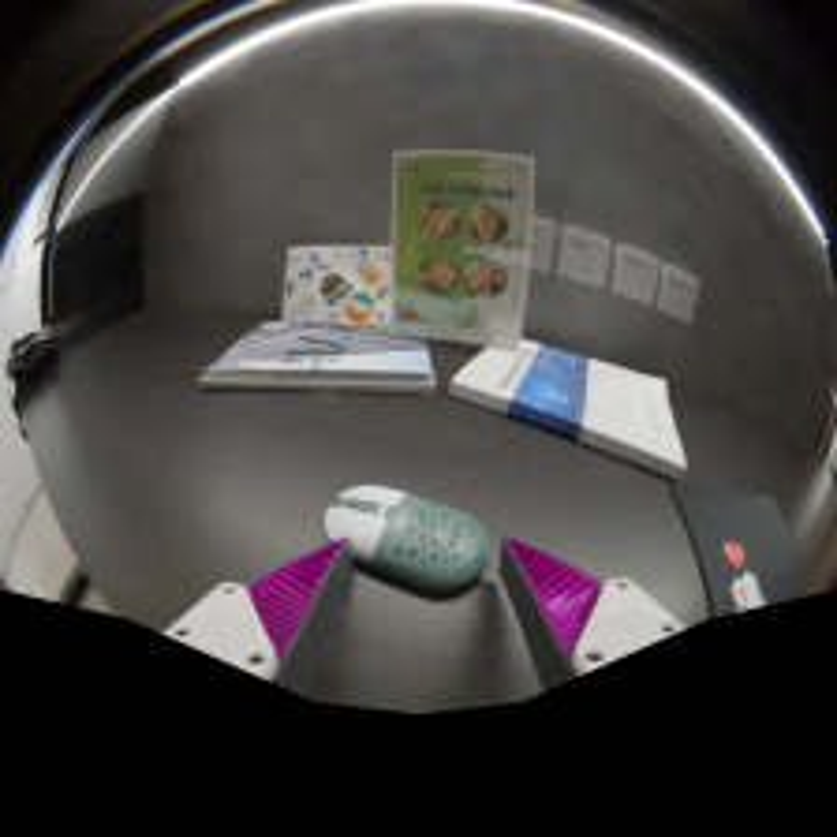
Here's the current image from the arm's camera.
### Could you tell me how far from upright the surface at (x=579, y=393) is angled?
88 degrees

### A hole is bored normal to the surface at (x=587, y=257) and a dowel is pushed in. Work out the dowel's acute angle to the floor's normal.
90 degrees

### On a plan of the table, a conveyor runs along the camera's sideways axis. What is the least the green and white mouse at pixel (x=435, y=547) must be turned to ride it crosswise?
75 degrees

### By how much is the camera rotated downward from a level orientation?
32 degrees

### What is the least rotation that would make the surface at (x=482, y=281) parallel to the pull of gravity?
1 degree

